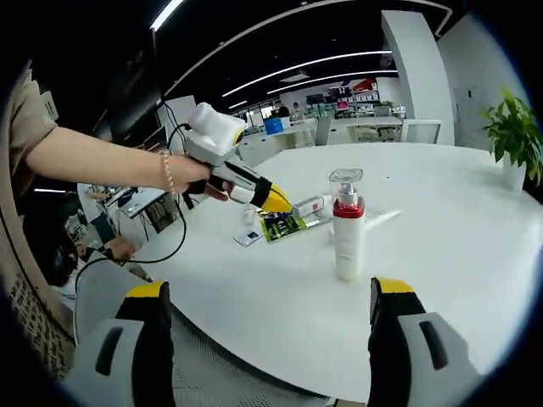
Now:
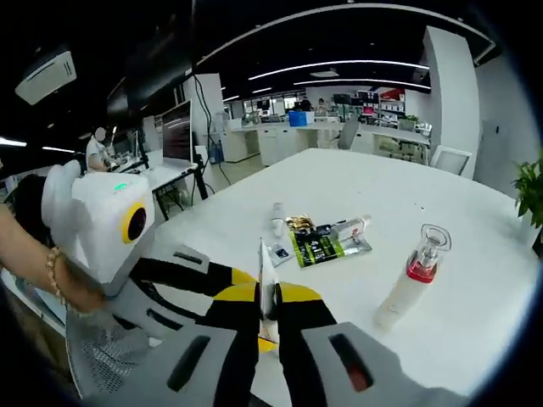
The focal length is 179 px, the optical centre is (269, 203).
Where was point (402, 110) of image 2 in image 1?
[377, 98]
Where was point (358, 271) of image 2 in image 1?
[319, 237]
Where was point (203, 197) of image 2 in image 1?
[189, 208]
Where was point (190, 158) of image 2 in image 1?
hidden
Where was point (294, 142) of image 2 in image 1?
[274, 149]
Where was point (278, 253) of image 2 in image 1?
[249, 235]
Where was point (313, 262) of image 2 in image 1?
[278, 236]
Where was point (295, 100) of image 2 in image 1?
[271, 108]
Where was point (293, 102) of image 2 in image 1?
[269, 111]
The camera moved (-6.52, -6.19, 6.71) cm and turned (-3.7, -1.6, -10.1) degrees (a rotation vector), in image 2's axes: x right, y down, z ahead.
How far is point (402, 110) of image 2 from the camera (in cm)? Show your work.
In image 1: (377, 98)
Lens distortion: too large to triangulate
Depth by eye ≈ 396.5 cm
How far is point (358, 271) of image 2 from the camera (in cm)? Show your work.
In image 1: (319, 237)
Lens distortion: too large to triangulate
Depth by eye ≈ 28.6 cm
